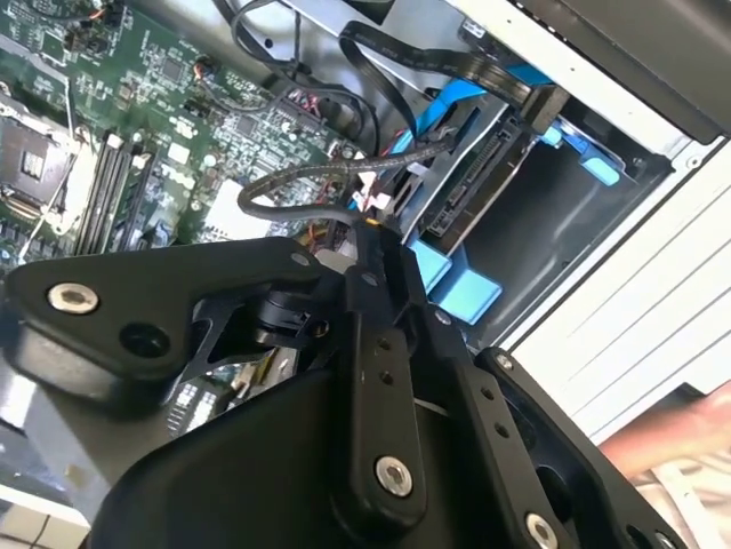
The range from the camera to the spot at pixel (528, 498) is 7.1cm.
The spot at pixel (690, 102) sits 15.9cm from the camera.
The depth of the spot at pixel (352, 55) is 20.2cm.
